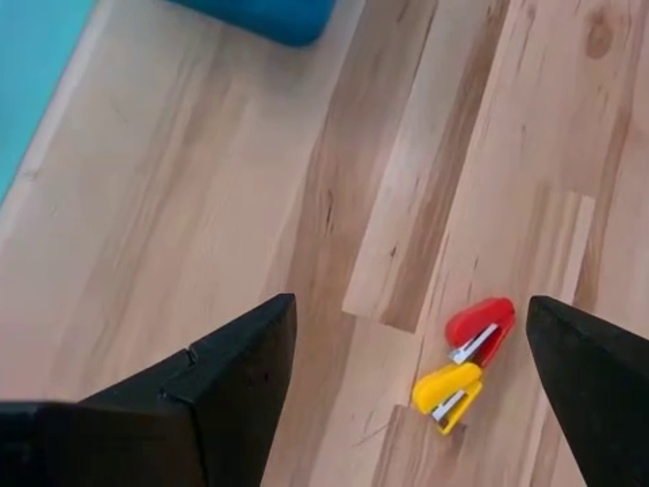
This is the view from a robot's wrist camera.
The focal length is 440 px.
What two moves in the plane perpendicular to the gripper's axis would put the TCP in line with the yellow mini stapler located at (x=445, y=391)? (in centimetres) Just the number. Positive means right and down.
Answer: (+2.7, +9.6)
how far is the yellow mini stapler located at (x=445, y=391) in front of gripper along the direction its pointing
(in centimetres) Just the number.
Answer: 9.6
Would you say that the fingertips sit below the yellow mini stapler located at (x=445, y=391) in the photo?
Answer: no
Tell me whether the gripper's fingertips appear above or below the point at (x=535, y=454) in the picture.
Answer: above
